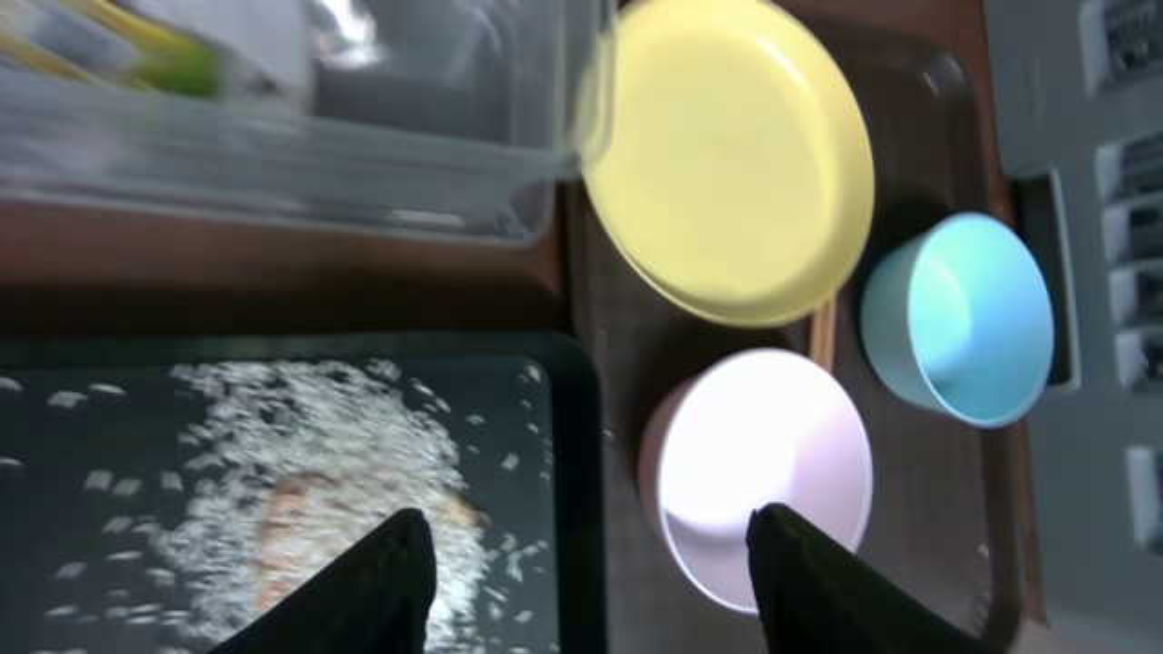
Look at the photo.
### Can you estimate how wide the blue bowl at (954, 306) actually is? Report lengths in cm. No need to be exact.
12 centimetres

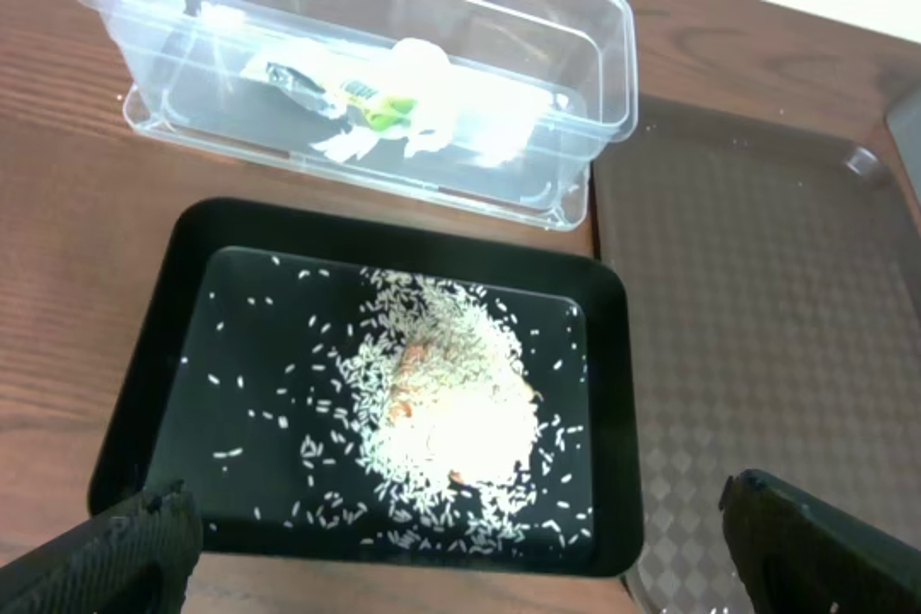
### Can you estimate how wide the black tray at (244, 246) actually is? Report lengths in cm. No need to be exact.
19 centimetres

